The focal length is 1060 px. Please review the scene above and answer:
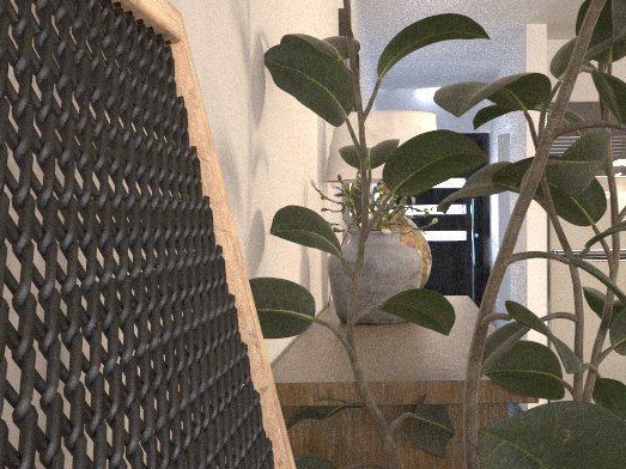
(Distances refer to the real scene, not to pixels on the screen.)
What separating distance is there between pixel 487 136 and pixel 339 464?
357 inches

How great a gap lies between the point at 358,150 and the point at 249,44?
26 centimetres

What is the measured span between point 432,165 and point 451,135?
78 mm

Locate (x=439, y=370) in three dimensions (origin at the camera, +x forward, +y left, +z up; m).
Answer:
(1.80, -0.22, -0.23)

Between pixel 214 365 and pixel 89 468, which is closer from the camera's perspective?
pixel 89 468

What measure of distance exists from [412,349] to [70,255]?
164 cm

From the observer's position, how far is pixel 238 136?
165 cm

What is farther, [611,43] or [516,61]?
[516,61]

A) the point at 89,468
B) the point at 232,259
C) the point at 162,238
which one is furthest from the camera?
the point at 232,259

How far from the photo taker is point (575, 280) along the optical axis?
4.72ft

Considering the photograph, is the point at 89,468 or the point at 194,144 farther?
the point at 194,144

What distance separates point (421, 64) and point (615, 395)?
24.9ft

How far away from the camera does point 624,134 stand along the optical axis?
24.1 ft

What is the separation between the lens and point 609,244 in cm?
700

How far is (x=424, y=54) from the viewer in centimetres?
840

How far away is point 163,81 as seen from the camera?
0.82 meters

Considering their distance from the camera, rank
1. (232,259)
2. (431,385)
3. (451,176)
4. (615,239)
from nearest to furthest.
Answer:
(232,259) → (615,239) → (431,385) → (451,176)

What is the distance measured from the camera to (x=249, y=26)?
180 centimetres

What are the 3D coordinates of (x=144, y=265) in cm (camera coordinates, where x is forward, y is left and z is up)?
(63, 10, -2)

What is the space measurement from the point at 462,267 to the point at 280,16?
8.58m

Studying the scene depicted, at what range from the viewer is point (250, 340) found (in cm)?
87

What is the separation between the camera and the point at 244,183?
5.59 feet

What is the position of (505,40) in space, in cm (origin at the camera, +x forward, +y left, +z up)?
(774, -140, 141)
